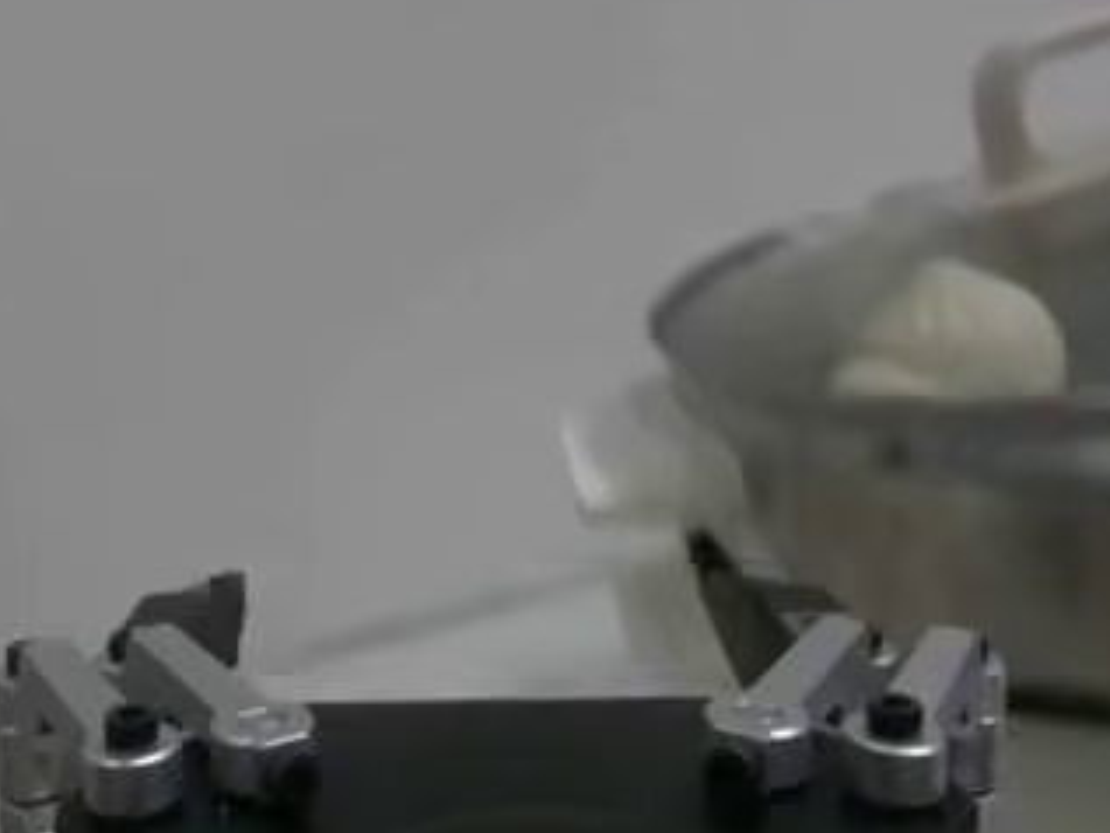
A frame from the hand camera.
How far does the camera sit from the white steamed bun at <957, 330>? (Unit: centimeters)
about 40.2 cm
